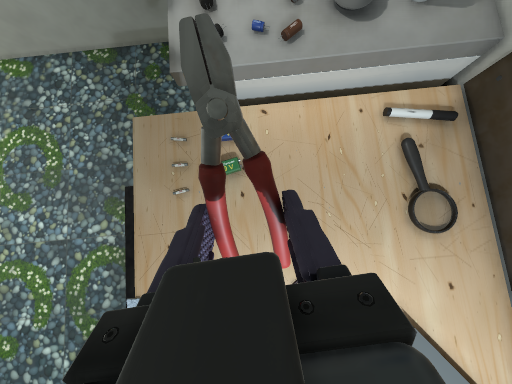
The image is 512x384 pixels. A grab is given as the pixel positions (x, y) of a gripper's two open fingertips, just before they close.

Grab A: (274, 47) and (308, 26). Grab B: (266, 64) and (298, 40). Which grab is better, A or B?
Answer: A

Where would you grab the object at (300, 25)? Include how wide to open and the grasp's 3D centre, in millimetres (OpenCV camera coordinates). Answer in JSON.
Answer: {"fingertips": [[283, 28], [296, 42]], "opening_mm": 36, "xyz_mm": [60, -273, 358]}

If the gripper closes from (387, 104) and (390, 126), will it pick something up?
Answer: No

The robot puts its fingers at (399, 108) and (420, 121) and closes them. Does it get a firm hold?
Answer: No

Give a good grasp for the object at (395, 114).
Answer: [[417, 107], [417, 124]]

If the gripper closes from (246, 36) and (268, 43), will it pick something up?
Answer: No

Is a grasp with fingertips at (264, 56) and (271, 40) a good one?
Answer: No

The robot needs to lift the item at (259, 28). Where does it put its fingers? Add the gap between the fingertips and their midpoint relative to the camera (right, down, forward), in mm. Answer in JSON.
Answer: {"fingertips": [[260, 19], [260, 40]], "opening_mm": 41, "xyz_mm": [8, -286, 362]}

